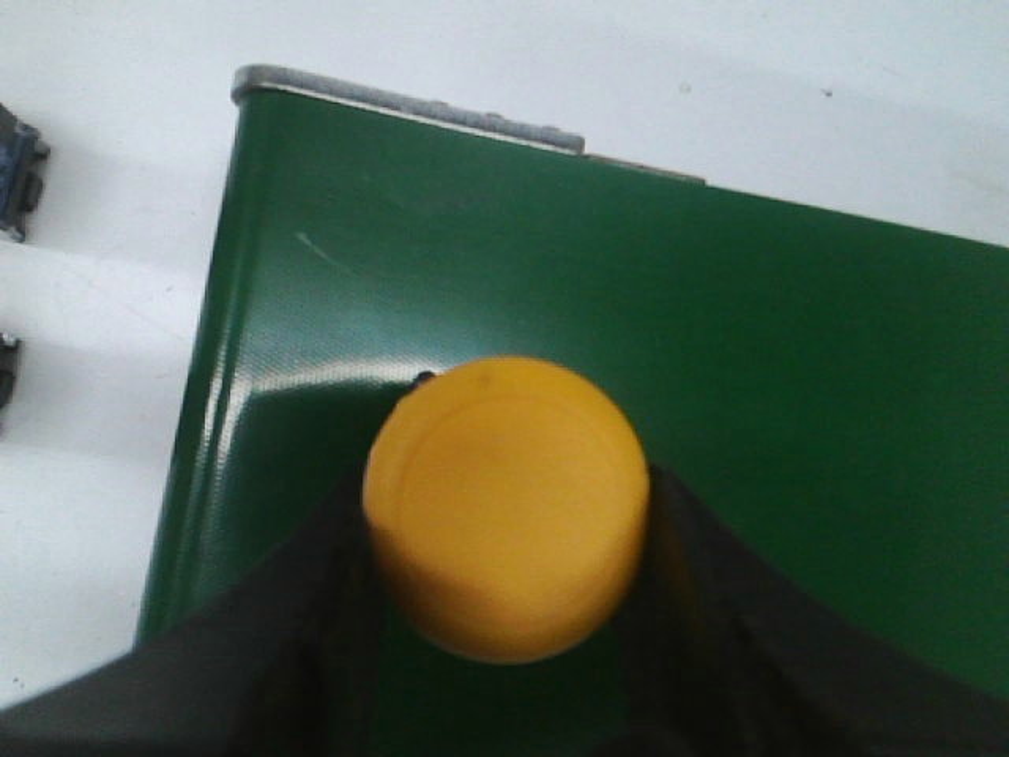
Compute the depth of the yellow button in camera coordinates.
10.8 centimetres
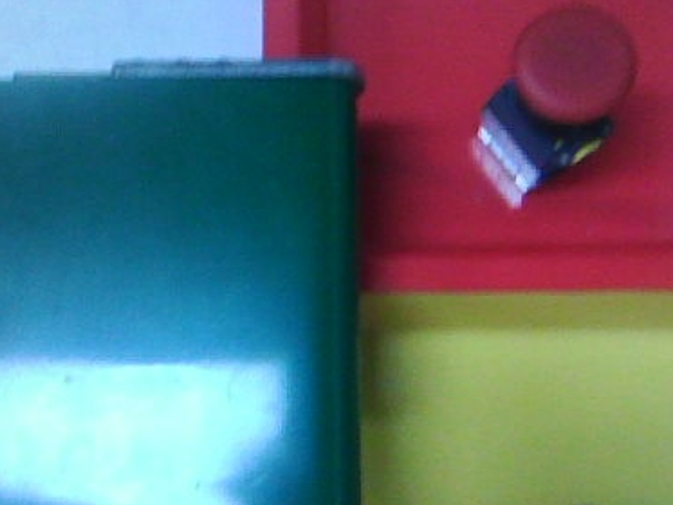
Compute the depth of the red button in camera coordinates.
27.4 centimetres
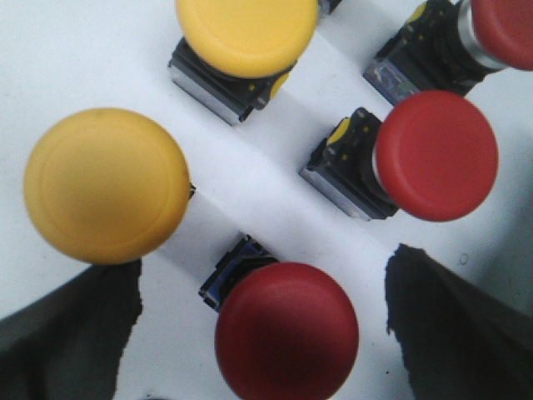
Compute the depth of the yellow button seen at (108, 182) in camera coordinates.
9.8 centimetres
